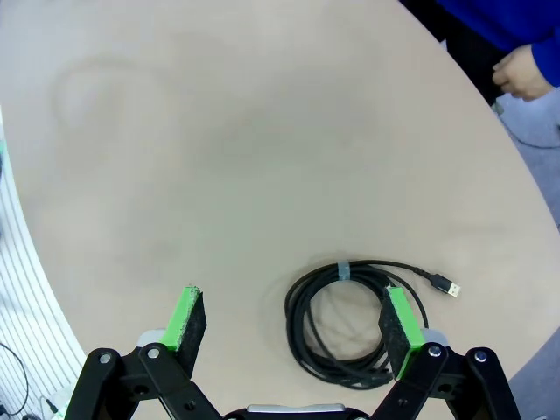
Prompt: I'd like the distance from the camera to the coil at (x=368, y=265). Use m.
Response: Estimated at 0.311 meters.

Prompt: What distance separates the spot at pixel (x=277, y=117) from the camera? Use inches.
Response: It's 13.2 inches away.

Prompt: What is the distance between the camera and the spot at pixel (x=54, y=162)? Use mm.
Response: Around 352 millimeters.

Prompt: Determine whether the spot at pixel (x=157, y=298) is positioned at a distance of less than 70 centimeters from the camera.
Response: yes

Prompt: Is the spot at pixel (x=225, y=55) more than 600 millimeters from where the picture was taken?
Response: no

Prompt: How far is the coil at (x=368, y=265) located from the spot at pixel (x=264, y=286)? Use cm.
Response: It's about 10.8 centimeters.

